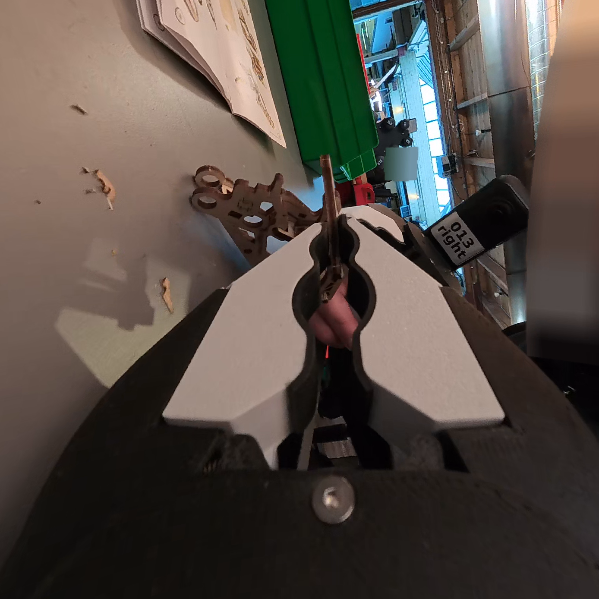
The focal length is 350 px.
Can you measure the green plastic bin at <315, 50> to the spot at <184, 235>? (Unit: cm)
The distance is about 38.9 cm.

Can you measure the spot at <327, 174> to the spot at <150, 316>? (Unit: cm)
The distance is about 8.5 cm.

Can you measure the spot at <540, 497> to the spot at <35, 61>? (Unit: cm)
The distance is about 14.4 cm.

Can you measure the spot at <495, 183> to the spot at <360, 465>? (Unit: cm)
The distance is about 26.3 cm.

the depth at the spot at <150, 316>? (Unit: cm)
Depth: 12.0 cm.

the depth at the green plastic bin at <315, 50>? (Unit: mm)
Somewhere near 398 mm.

